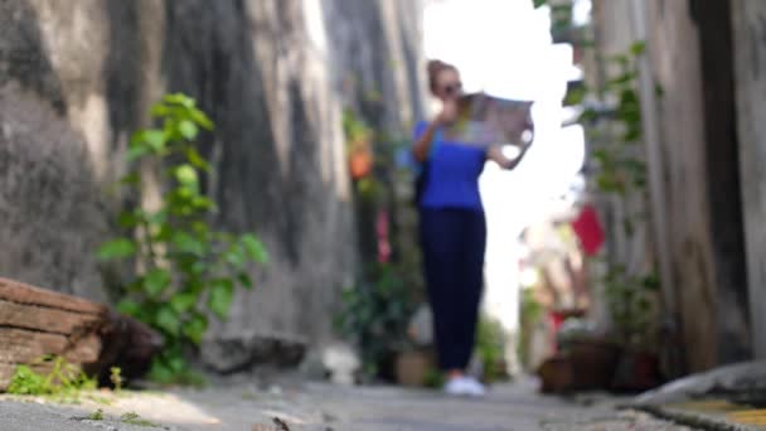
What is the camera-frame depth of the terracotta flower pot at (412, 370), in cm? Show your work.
Opposite edges: (412, 350), (412, 386)
True size across the line of sight: about 24.0 cm
Apparent size = 386 - 350 = 36 px
Focal length: about 940 px
Distance = focal length * true size / apparent size = 940 * 24.0 / 36 = 626.7 cm
